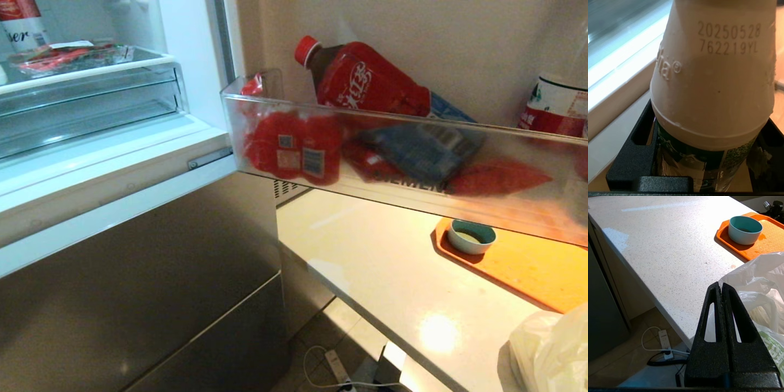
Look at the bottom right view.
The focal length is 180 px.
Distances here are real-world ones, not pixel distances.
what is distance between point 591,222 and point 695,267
I'd say 42.8 cm.
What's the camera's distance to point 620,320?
Estimated at 103.6 cm.
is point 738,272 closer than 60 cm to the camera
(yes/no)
yes
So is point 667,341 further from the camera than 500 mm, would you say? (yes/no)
yes
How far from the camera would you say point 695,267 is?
48.8 cm or so.
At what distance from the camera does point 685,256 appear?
About 51.9 cm.
